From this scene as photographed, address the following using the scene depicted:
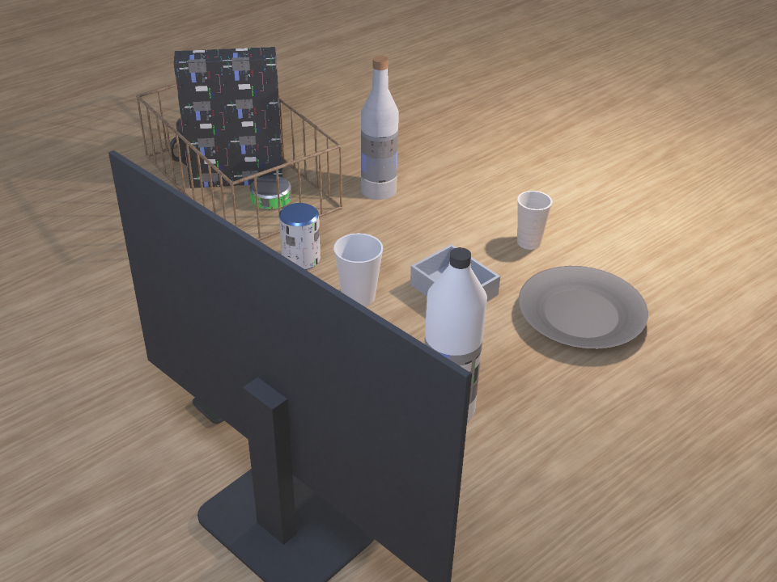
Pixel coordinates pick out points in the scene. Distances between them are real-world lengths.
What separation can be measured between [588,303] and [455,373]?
0.901m

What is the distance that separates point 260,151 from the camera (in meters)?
2.018

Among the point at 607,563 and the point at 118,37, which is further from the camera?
the point at 118,37

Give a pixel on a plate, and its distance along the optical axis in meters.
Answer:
(583, 307), 1.766 meters

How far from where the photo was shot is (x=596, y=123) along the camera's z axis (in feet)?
7.546

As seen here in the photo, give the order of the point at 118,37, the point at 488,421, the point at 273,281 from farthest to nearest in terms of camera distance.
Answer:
the point at 118,37 → the point at 488,421 → the point at 273,281

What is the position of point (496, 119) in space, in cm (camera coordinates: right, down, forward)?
(25.7, -40.9, 230.6)

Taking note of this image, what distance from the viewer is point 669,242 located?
193.4 cm

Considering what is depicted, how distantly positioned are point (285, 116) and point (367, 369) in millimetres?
1375

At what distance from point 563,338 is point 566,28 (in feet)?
4.344

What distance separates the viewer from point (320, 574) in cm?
131.1

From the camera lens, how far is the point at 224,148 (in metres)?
2.002

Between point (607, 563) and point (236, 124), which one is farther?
point (236, 124)

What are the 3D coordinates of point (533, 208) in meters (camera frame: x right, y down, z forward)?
(0.285, -0.161, 1.904)

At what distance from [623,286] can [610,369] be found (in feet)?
0.684

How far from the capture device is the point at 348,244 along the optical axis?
1750 mm

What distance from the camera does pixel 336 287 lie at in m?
1.804

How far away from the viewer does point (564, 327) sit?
172.1 cm
